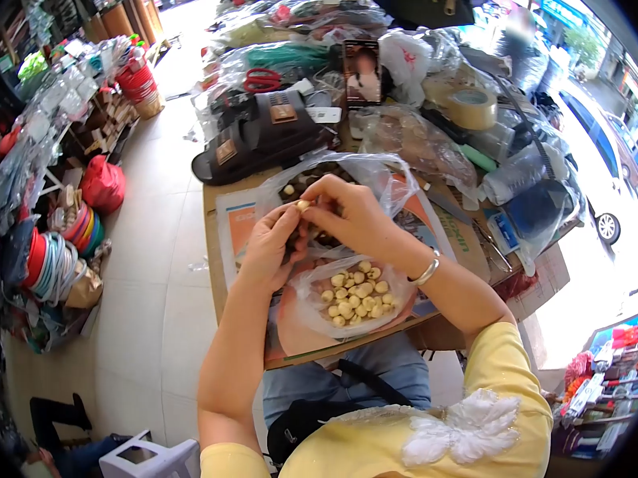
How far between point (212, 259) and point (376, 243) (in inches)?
10.44

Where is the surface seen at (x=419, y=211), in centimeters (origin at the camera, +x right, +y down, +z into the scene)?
(16.9, -4.5, 38.4)

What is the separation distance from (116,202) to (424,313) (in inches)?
70.22

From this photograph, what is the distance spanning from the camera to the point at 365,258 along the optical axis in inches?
13.59

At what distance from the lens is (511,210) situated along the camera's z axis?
0.382m

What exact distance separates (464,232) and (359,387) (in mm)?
380

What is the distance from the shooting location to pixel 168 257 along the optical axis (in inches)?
45.11

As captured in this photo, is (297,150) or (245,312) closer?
(245,312)

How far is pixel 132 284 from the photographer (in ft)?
3.373

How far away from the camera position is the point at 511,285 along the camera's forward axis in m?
0.470

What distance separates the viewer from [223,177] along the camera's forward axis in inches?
16.42

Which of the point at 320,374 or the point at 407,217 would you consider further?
the point at 320,374

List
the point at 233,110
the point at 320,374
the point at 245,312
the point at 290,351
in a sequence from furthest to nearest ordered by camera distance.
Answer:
1. the point at 320,374
2. the point at 233,110
3. the point at 290,351
4. the point at 245,312

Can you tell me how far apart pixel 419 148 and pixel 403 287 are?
236 millimetres

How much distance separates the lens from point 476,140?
430 mm

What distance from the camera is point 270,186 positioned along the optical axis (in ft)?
1.162

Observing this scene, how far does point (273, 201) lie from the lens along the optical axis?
362 mm

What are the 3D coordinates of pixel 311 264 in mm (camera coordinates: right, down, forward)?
(-11, 38, 360)

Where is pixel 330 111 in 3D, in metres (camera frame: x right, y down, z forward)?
(0.021, -0.219, 0.379)

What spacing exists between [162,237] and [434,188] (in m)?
1.362

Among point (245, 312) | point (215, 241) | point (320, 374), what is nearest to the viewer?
point (245, 312)

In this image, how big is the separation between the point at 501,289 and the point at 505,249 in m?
0.190
